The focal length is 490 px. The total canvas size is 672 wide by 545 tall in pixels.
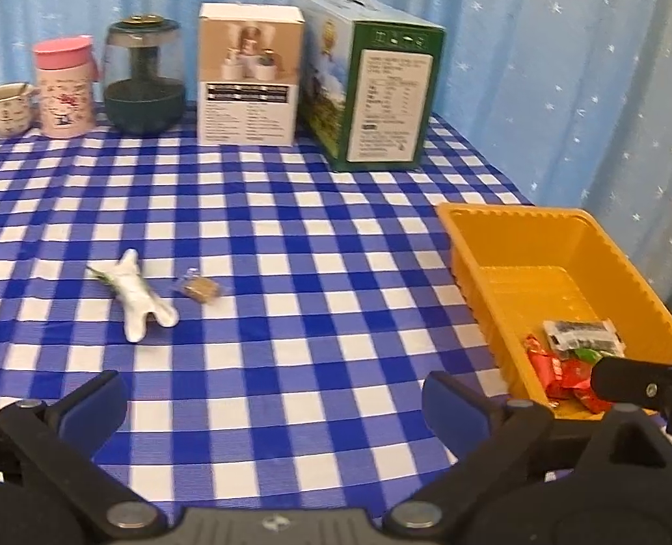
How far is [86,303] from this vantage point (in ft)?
1.263

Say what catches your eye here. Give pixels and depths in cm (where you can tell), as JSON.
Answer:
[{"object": "small brown snack", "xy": [202, 291], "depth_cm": 41.3}, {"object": "green box", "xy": [370, 82], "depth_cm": 55.3}, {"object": "dark glass jar", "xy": [144, 75]}, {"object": "white wrapper", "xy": [140, 297], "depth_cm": 37.4}, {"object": "small cup", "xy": [6, 109], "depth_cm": 55.7}, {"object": "pink tin", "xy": [64, 86], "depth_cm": 56.7}]

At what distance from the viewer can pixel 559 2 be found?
29.99 inches

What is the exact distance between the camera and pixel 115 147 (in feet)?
1.964

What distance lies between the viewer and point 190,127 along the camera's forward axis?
2.204 feet

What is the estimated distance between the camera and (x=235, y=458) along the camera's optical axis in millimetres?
308

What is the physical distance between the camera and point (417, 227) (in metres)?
0.551

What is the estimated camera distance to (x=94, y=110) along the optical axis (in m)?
0.635

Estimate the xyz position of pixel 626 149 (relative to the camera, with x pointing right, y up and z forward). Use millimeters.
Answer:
(685, 274, 958)

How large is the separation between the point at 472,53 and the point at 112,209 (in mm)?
726

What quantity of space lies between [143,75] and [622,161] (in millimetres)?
1016

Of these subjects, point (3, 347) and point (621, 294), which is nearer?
point (3, 347)

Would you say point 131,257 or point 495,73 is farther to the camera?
point 495,73

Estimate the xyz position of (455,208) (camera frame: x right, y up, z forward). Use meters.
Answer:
(0.122, 0.064, 0.480)

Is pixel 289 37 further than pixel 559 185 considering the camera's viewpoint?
No

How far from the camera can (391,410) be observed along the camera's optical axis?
36.2 centimetres

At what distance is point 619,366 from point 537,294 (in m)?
0.304

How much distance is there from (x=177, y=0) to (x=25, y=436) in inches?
36.07
